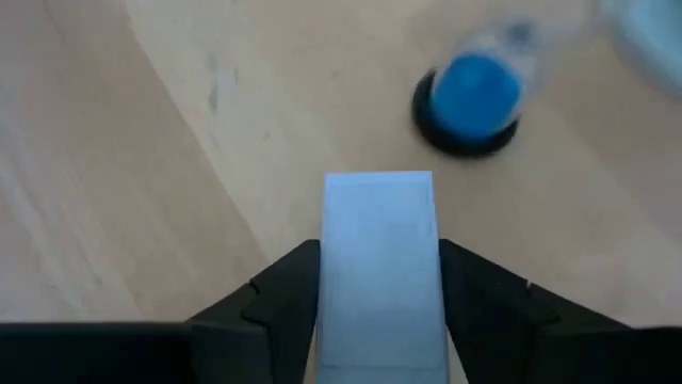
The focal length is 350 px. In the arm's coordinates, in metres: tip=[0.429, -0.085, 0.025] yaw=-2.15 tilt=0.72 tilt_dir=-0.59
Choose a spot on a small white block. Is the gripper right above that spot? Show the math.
Small white block: pixel (379, 266)
Going straight down, the gripper lands at: (376, 252)
Error right in the image ≈ -0.001 m
Error up in the image ≈ -0.006 m
Image right, in the arm's axes = (cos(yaw), sin(yaw)) = (cos(-2.15), sin(-2.15)) = (-0.547, -0.837)
Image up, in the arm's axes = (-sin(yaw), cos(yaw)) = (0.837, -0.547)
Move = error right · image right + error up · image up = -0.001 · (-0.547, -0.837) + (-0.006) · (0.837, -0.547) = (-0.004, 0.004) m
Goal = tip + move = (0.429, -0.085) + (-0.004, 0.004) = (0.425, -0.081) m
Length of the move = √((-0.004)² + 0.004²) = 0.006 m
Lined up (within 0.02 m)? 0.006 < 0.02, so yes
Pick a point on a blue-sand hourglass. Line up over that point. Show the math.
Blue-sand hourglass: pixel (467, 98)
Going straight down, the gripper lands at: (376, 252)
Error right in the image ≈ 0.036 m
Error up in the image ≈ 0.057 m
Image right, in the arm's axes = (cos(yaw), sin(yaw)) = (cos(-2.15), sin(-2.15)) = (-0.547, -0.837)
Image up, in the arm's axes = (-sin(yaw), cos(yaw)) = (0.837, -0.547)
Move = error right · image right + error up · image up = 0.036 · (-0.547, -0.837) + 0.057 · (0.837, -0.547) = (0.028, -0.061) m
Goal = tip + move = (0.429, -0.085) + (0.028, -0.061) = (0.457, -0.146) m
Length of the move = √(0.028² + (-0.061)²) = 0.067 m
Already lined up (within 0.02 m)? 0.067 ≥ 0.02, so no
